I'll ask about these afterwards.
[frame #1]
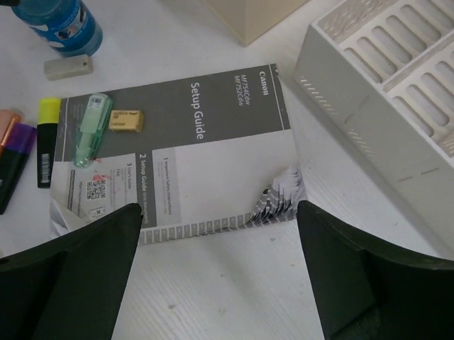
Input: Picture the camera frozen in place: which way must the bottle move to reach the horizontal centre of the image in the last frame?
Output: right
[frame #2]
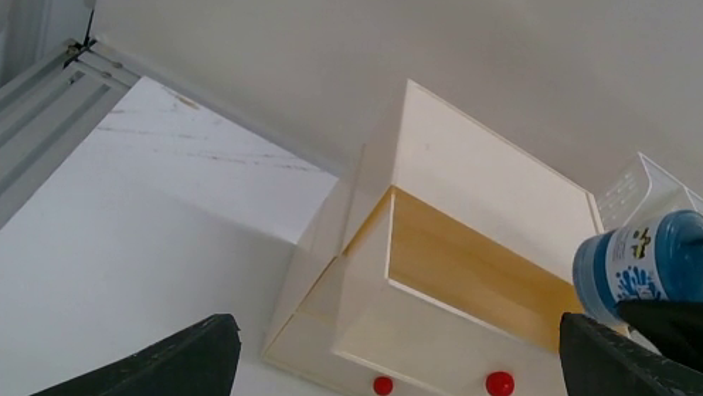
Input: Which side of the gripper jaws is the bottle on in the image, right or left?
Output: right
